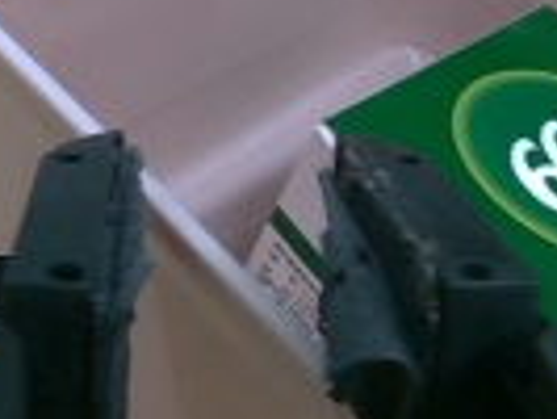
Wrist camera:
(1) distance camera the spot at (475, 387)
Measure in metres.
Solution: 0.078 m.
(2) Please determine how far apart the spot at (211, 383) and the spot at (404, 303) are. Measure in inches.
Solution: 1.2 in.
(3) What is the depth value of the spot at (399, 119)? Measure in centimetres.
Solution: 19.8 cm.
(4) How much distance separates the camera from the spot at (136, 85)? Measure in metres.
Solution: 0.217 m.
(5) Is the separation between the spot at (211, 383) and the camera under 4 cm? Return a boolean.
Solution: False
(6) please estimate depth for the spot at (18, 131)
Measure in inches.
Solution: 4.5 in.
